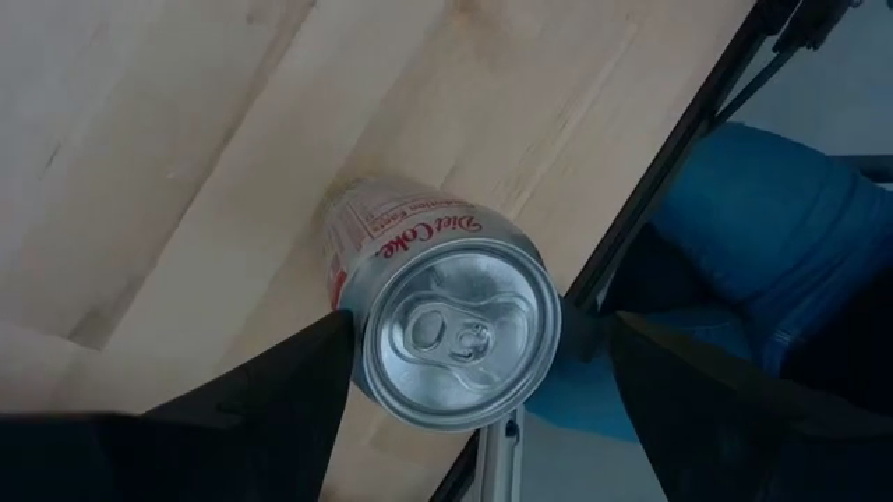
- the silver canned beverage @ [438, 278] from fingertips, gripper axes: Left by 13 millimetres / up by 11 millimetres / forward by 8 millimetres.
